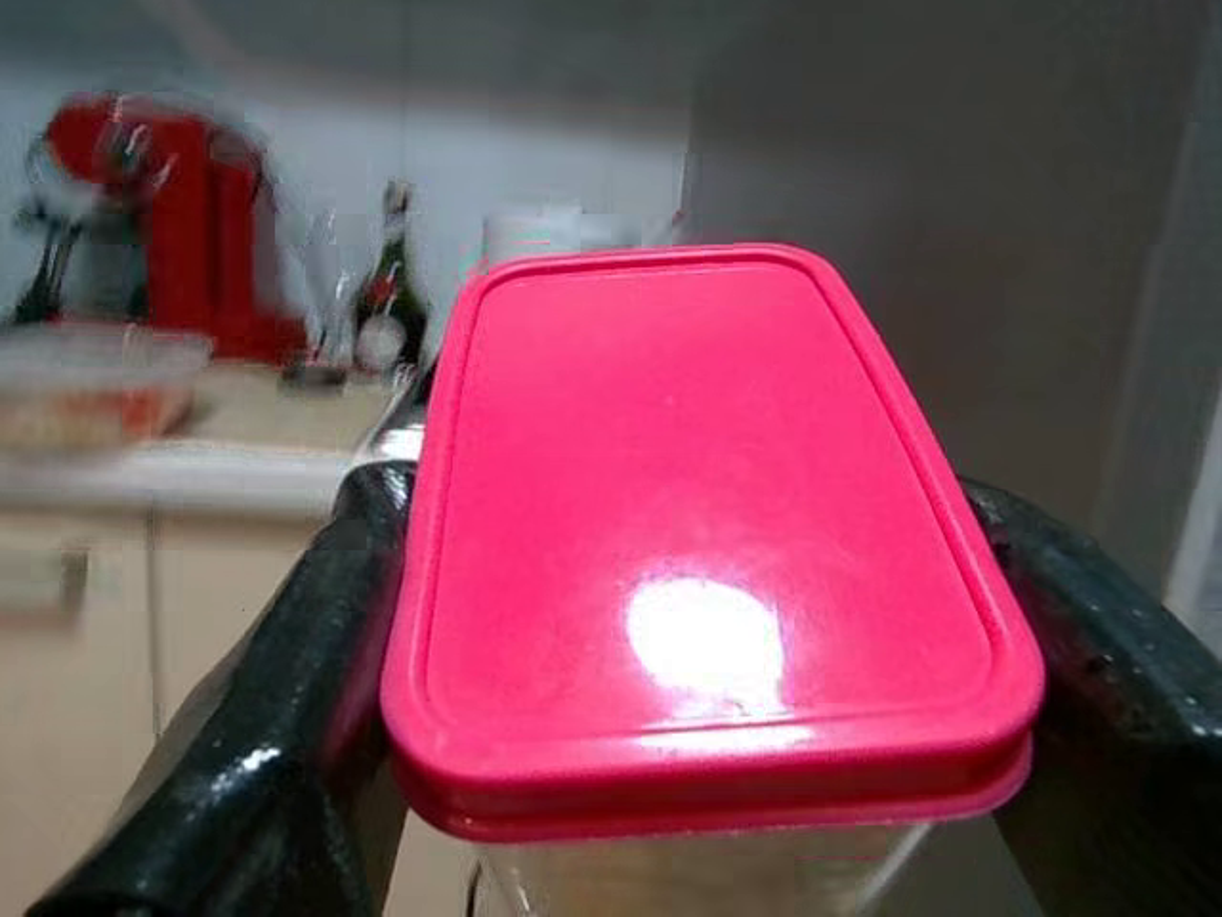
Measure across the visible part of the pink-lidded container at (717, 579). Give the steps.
Physical span ≈ 5.4 cm
Edge pixels: (404, 583), (1002, 577)
Apparent span = sqrt((1002 - 404)^2 + (583 - 577)^2) = 598 px
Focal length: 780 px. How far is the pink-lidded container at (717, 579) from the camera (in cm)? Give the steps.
Distance from the camera = focal length * physical span / apparent span = 780 * 5.4 / 598 = 7.0 cm
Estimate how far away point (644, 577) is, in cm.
7.3
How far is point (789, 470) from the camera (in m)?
0.081
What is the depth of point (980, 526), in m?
0.074
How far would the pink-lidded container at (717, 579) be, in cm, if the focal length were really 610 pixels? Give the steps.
Distance from the camera = focal length * physical span / apparent span = 610 * 5.4 / 598 = 5.5 cm
